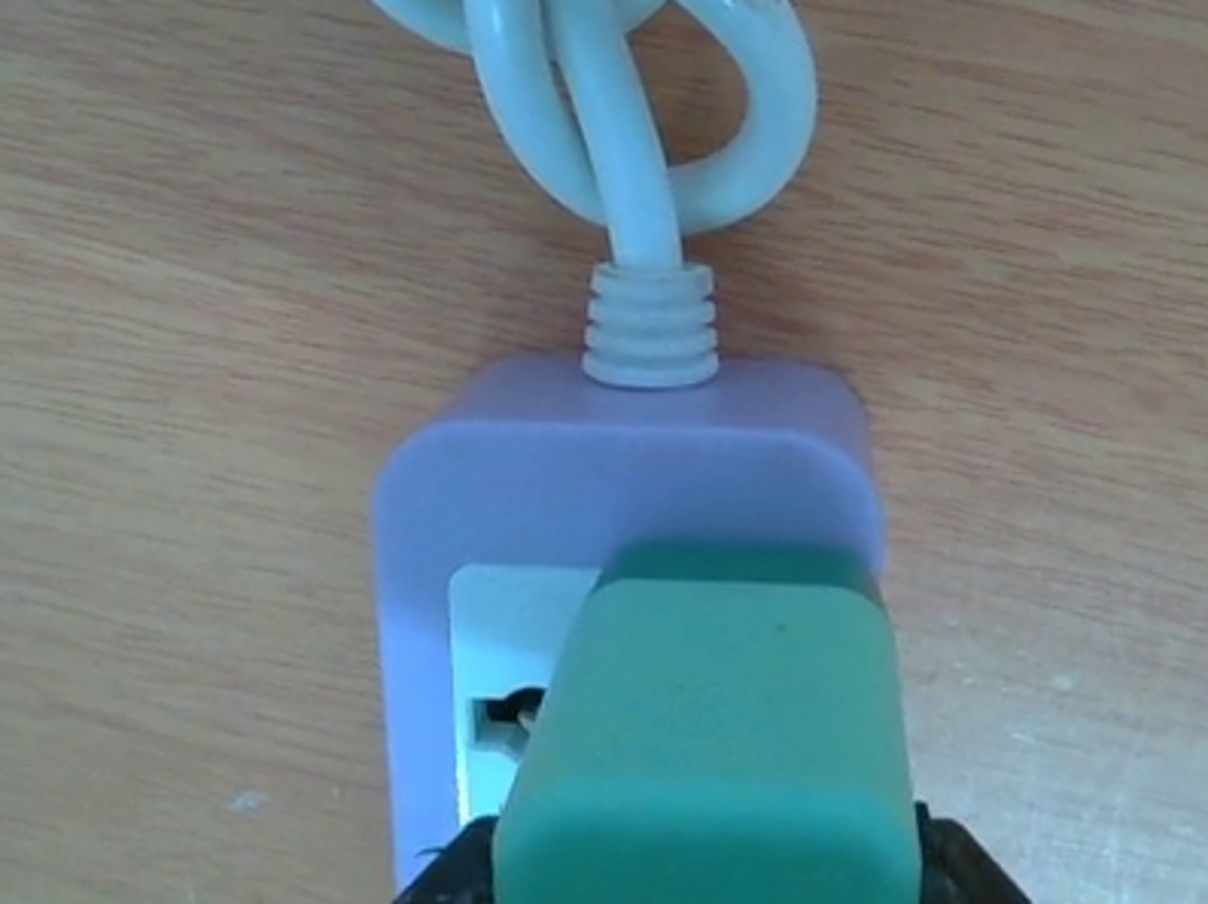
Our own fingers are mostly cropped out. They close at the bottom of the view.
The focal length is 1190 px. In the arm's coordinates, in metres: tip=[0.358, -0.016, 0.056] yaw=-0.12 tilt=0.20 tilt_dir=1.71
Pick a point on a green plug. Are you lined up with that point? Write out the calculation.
Green plug: pixel (707, 844)
Spot straight below the gripper: (716, 884)
Offset right in the picture: about 0.000 m
Offset up in the picture: about 0.015 m
Picture right, in the arm's axes = (cos(yaw), sin(yaw)) = (cos(-0.12), sin(-0.12)) = (0.993, -0.120)
Picture up, in the arm's axes = (-sin(yaw), cos(yaw)) = (0.120, 0.993)
Move = offset right * picture right + offset up * picture up = 0.000 * (0.993, -0.120) + 0.015 * (0.120, 0.993) = (0.002, 0.015) m
Goal = tip + move = (0.358, -0.016) + (0.002, 0.015) = (0.360, -0.001) m
Length of the move = sqrt(0.002^2 + 0.015^2) = 0.015 m
Lined up (within 0.02 m)? 0.015 < 0.02, so yes
